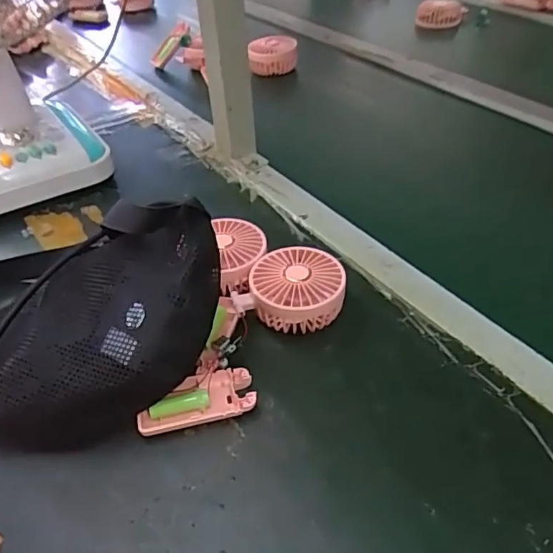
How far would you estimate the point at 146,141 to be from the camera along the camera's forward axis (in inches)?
31.72

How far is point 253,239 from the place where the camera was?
526 millimetres

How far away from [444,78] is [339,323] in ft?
1.657

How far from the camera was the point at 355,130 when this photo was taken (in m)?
0.910

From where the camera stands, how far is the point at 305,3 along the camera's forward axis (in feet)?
4.217

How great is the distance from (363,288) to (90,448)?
288 mm

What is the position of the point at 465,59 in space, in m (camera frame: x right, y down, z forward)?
(0.343, -0.391, 1.002)

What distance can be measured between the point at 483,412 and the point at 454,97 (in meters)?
0.507

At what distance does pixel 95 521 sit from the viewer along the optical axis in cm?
35.5

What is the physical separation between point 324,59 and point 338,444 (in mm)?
704

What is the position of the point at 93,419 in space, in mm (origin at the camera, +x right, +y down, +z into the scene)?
(-142, 111, 396)

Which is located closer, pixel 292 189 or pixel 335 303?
pixel 335 303

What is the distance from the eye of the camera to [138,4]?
1.237 meters

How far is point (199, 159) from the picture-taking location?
28.92 inches

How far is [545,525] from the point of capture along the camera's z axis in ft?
1.129

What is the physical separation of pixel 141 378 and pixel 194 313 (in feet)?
0.209

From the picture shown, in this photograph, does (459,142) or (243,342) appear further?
(459,142)

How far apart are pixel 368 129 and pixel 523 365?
0.558 m

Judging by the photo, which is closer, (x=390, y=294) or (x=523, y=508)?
(x=523, y=508)

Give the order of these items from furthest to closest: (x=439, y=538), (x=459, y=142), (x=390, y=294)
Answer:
(x=459, y=142) → (x=390, y=294) → (x=439, y=538)

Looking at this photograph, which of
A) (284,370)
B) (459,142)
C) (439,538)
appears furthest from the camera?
(459,142)

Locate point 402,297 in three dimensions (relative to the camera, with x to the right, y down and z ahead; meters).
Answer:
(0.119, 0.021, 0.504)

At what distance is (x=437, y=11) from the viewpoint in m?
0.974
